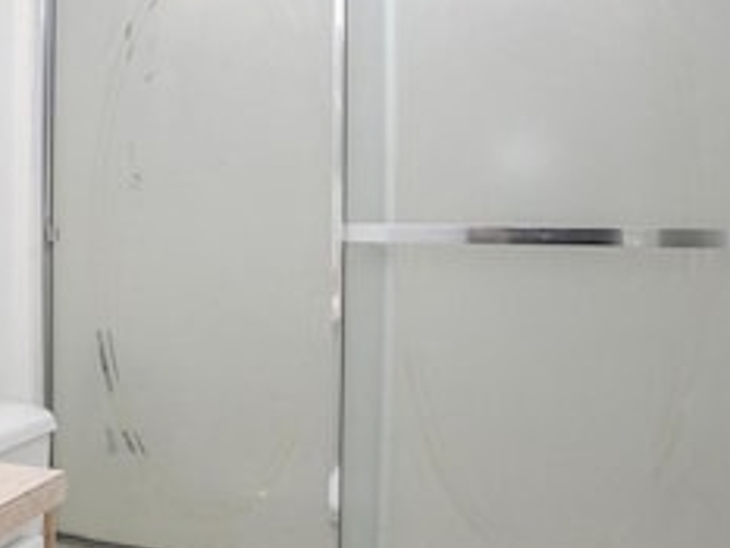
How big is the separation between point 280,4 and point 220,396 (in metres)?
0.86

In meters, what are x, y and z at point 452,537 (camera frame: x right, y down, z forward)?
(0.15, 0.52, 1.93)

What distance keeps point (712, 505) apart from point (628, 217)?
1.77 feet

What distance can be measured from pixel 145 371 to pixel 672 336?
1.05 metres

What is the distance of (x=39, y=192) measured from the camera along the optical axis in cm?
200

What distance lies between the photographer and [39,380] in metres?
2.02

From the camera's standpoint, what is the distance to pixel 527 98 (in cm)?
186

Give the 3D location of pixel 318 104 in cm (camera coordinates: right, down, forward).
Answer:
(-11, -36, 190)

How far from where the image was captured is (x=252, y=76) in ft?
6.31

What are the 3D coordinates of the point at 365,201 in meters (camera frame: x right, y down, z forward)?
(-0.02, -0.15, 1.90)

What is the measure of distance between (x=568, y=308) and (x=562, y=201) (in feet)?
0.67

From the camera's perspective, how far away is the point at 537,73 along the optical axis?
1852 millimetres

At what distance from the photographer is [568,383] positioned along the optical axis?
6.18 ft

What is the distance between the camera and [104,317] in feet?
6.59

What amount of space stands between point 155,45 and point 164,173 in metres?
0.30

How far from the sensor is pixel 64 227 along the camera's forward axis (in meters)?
2.02

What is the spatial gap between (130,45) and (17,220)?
0.49m

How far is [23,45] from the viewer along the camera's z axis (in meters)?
1.97
